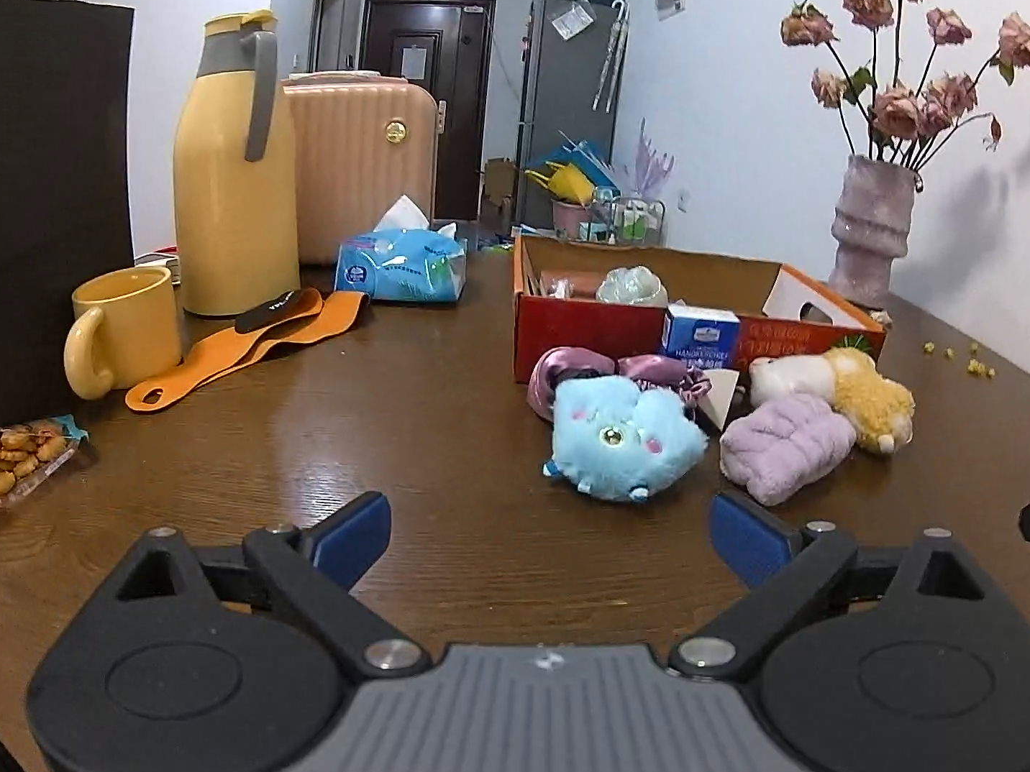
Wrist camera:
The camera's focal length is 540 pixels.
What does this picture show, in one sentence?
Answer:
A two-fingered gripper reaches over a brown wooden table holding plush items, an open red box, a yellow mug and jug, and a vase of dried-looking pink flowers.
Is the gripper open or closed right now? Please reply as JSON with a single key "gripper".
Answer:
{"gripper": "open"}
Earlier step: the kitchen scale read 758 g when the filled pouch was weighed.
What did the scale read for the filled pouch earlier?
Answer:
758 g
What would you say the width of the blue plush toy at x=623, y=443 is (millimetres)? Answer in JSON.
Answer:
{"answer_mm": 89}
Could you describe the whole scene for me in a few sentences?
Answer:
A dark gripper with blue pads points across a brown wooden table in a room with pale walls and a dark door at the back. Fluffy items and an open red cardboard box sit to the right of centre, with a vase of withered pink flowers behind them. On the left are a yellow mug, a tall yellow jug, an orange strap-like item and a blue tissue pack, with a ribbed pink suitcase behind.
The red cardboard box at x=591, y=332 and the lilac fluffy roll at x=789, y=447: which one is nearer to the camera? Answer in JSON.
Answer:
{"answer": "lilac fluffy roll"}
